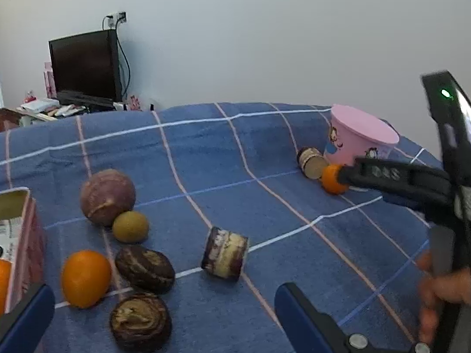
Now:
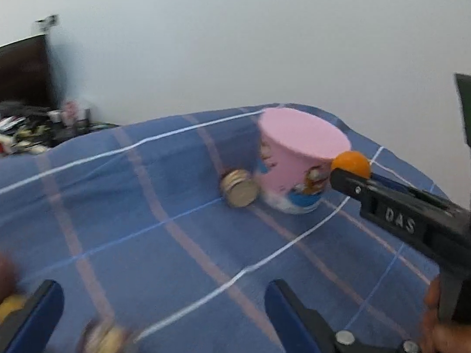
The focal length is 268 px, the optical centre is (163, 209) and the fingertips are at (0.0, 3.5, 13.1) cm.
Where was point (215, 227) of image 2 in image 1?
[296, 188]
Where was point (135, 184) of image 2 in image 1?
[233, 147]
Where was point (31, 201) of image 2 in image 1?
[144, 146]
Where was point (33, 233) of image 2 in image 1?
[143, 172]
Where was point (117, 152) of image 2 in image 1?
[218, 120]
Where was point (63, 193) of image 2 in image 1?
[173, 144]
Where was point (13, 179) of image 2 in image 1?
[127, 127]
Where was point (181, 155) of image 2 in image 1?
[267, 131]
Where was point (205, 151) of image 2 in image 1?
[286, 131]
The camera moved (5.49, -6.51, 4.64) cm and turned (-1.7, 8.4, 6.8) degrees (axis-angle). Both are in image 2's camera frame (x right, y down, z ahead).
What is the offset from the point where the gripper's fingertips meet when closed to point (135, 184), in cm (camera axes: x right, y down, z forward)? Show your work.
Same point in image 1: (233, 147)
Lens distortion: small
With the camera's turn undone = (233, 147) rotated by (1.7, -8.4, -6.8) degrees = (185, 135)
Disparity in x = 185 − 135 = 50 px
Pixels from centre = 185 − 163 = 22 px
Depth = (focal length × move right − pixels from centre × move ahead) ÷ disparity = (268 × 5.49 − 22 × 4.64) ÷ 50 = (1471.32 − 102.08) ÷ 50 = 1369.24 ÷ 50 = 27.4 cm
Right of the camera = (x − centre x) × depth ÷ focal length = (135 − 163) × 27.4 ÷ 268 = -2.9 cm
Down from the camera = (y − centre y) × depth ÷ focal length = (184 − 209) × 27.4 ÷ 268 = -2.6 cm
From the fingertips = (right, down, depth) − fingertips = (-2.9, -2.6, 27.4) − (0.0, 3.5, 13.1) = (-2.9, -6.1, 14.3) cm
Would the fingertips close on that exact spot? no
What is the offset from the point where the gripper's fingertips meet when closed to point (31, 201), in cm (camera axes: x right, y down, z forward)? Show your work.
Same point in image 1: (144, 146)
Lens distortion: too large to triangulate
Depth ≈ 23.2 cm
Right of the camera ≈ -12.6 cm
Down from the camera ≈ -0.7 cm
From the fingertips = (right, down, depth) − fingertips = (-12.6, -0.7, 23.2) − (0.0, 3.5, 13.1) = (-12.6, -4.2, 10.1) cm
Would the fingertips close on that exact spot? no
